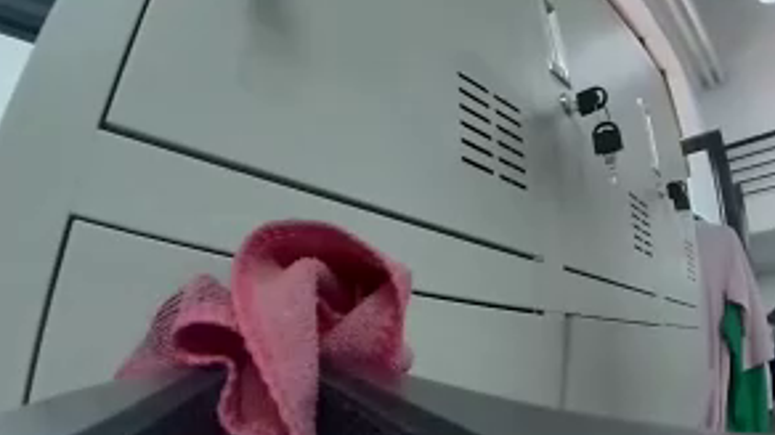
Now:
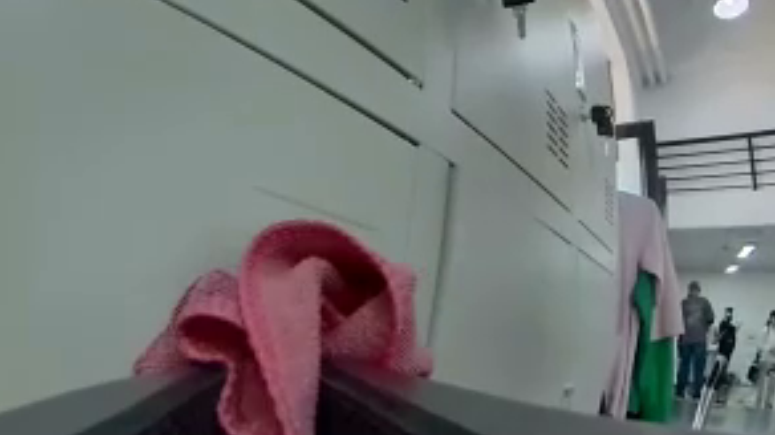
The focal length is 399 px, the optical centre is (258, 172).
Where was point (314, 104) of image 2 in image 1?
[477, 320]
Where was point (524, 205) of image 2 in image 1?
[620, 315]
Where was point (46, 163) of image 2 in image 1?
hidden
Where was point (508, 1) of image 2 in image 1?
[599, 148]
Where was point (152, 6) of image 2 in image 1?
hidden
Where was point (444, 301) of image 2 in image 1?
hidden
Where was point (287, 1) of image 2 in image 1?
[454, 243]
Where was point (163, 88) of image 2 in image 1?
hidden
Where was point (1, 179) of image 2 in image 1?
out of view
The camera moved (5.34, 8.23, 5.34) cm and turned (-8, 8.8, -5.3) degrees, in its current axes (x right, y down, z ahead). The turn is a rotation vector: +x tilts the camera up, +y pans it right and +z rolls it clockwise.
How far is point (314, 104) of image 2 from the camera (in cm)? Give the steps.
In image 1: (477, 320)
Lens distortion: too large to triangulate
Estimated depth ≈ 15.1 cm
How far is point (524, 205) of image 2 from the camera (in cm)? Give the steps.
In image 1: (620, 315)
Lens distortion: too large to triangulate
Estimated depth ≈ 26.8 cm
